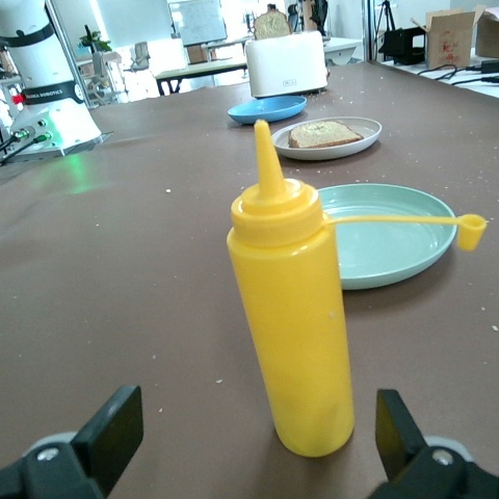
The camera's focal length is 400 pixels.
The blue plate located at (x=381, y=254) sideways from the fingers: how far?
Estimate: 9.9 centimeters to the right.
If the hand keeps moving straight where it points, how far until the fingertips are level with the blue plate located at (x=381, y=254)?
22.1 centimeters from the fingertips.
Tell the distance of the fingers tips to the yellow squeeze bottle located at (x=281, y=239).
About 6.5 centimeters.
